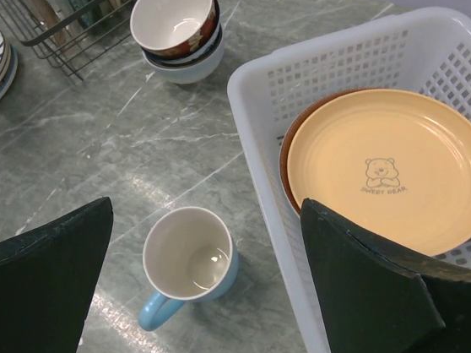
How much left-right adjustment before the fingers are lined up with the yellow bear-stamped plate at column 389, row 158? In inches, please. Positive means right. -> 7.8
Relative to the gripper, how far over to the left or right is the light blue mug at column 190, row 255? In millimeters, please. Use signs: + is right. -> -25
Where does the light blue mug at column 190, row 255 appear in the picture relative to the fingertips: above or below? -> below
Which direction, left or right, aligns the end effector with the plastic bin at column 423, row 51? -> right
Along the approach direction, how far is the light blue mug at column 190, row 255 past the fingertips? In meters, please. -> 0.080
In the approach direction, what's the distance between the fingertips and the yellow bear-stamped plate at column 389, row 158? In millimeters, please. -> 162
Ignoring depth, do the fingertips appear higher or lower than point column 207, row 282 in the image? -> higher
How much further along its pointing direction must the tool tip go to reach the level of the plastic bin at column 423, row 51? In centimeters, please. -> 26.3
